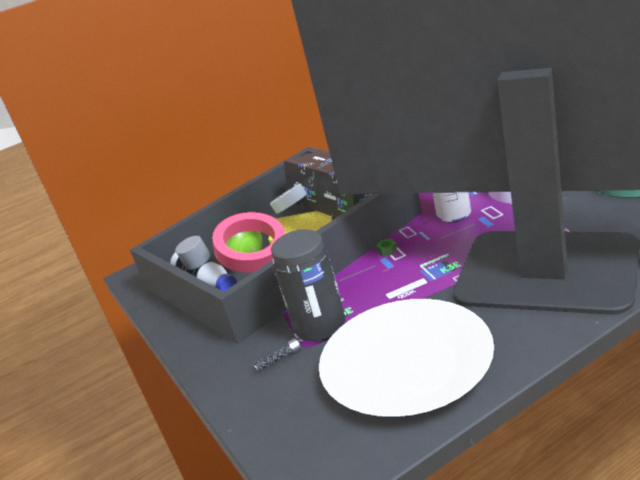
Q1. how far is it the cylinder @ (192, 252) to the plate @ (406, 357)
Reply in plain English.
A1. The distance is about 37.7 cm.

Q2. how far is it the jar @ (308, 284) to point (357, 291)
Reply in plain English.
A2. The distance is about 14.4 cm.

Q3. how far is it point (571, 46) to the nut @ (386, 247)
Reply in plain English.
A3. The distance is about 40.4 cm.

